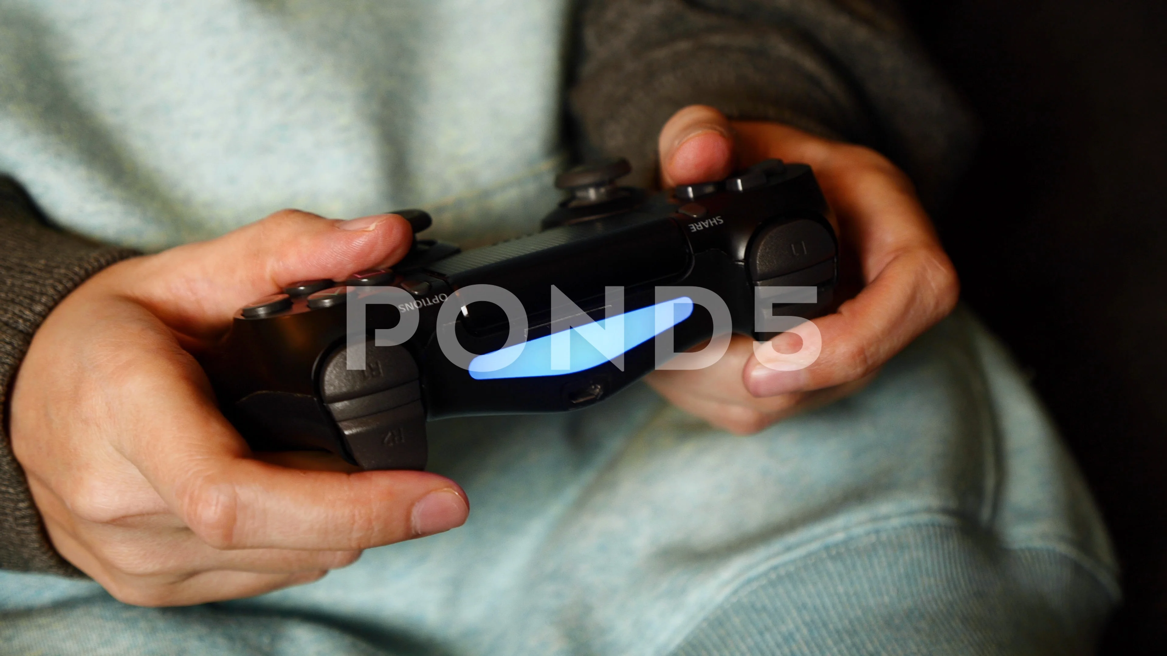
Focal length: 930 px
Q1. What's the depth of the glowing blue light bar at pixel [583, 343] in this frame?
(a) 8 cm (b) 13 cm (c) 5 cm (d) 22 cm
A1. (d) 22 cm

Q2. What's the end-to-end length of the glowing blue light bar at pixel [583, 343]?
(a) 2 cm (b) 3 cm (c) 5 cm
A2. (c) 5 cm

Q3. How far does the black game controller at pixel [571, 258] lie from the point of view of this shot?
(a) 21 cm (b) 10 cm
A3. (a) 21 cm

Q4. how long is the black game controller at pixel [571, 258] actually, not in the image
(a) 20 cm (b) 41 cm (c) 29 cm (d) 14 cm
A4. (d) 14 cm

